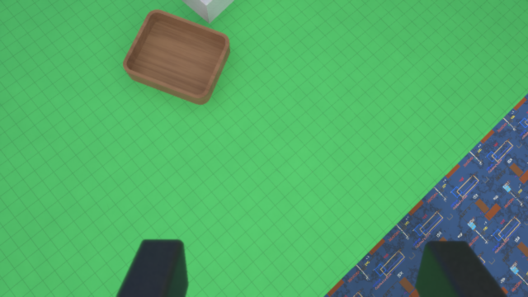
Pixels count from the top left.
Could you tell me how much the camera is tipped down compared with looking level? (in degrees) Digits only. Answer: 77
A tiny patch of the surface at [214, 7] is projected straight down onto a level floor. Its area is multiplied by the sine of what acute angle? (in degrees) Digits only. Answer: 0
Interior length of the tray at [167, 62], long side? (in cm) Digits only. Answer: 6.8
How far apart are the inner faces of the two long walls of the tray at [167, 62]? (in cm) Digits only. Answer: 5.6
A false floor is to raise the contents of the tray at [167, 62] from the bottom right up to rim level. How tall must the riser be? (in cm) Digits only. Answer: 1.3
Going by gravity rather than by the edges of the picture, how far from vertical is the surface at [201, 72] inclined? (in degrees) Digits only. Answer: 90
